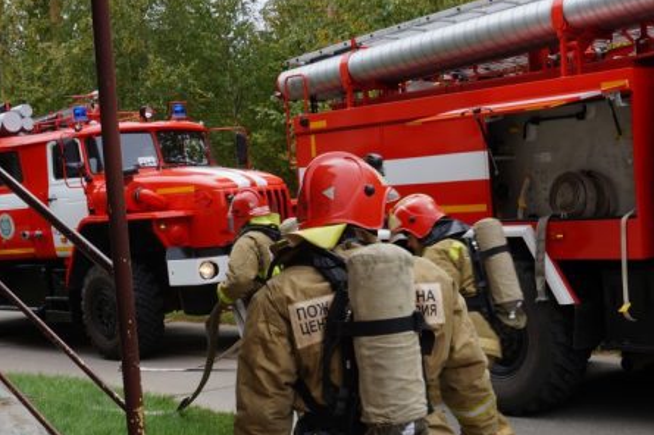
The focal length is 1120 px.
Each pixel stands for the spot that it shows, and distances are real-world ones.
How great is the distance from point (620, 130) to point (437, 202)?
155 centimetres

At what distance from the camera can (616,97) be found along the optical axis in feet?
22.5

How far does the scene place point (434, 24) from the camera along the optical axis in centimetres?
844

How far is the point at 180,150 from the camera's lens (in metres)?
12.5

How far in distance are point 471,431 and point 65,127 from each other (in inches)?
397

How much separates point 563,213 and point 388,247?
4541 millimetres

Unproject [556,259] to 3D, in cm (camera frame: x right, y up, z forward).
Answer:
(152, -27, 734)

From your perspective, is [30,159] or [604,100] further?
[30,159]

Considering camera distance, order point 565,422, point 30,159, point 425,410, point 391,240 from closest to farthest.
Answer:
point 425,410
point 391,240
point 565,422
point 30,159

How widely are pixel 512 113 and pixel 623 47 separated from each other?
2.99ft

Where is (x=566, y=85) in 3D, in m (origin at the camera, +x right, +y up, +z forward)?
(1.52, 0.83, 7.08)

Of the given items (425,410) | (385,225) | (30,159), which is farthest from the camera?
(30,159)

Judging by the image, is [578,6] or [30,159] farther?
[30,159]

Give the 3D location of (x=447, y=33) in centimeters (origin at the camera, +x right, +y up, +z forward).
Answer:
(84, 127, 784)

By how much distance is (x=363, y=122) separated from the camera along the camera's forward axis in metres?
8.58

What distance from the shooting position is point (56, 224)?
4.11 metres

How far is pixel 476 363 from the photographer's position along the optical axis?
336 centimetres

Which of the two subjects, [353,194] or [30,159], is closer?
[353,194]

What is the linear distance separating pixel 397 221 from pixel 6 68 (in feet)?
55.1

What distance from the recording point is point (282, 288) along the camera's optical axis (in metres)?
3.05

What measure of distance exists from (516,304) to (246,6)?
15300 millimetres

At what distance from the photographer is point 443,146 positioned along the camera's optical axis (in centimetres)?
795

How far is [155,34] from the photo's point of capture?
812 inches
